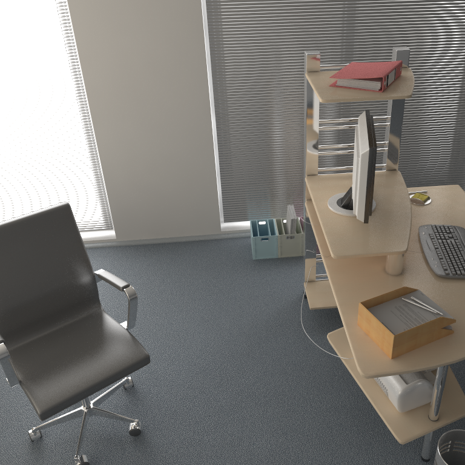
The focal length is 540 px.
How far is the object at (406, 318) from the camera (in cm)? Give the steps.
Endpoints: (359, 304), (453, 332)
Physical span: about 38.8 cm
Span in pixels = sqrt((453 - 359)^2 + (332 - 304)^2) = 98 px
Distance = focal length * physical span / span in pixels = 540 * 38.8 / 98 = 213.8 cm
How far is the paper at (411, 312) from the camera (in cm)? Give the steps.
Endpoints: (368, 309), (452, 319)
Physical span: about 33.8 cm
Span in pixels = sqrt((452 - 368)^2 + (319 - 309)^2) = 85 px
Distance = focal length * physical span / span in pixels = 540 * 33.8 / 85 = 214.7 cm
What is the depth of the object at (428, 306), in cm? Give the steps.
Endpoints: (410, 297), (442, 315)
Physical span: about 14.9 cm
Span in pixels = sqrt((442 - 410)^2 + (315 - 297)^2) = 37 px
Distance = focal length * physical span / span in pixels = 540 * 14.9 / 37 = 217.5 cm
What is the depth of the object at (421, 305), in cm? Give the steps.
Endpoints: (402, 297), (441, 313)
Physical span: about 16.9 cm
Span in pixels = sqrt((441 - 402)^2 + (313 - 297)^2) = 42 px
Distance = focal length * physical span / span in pixels = 540 * 16.9 / 42 = 217.3 cm
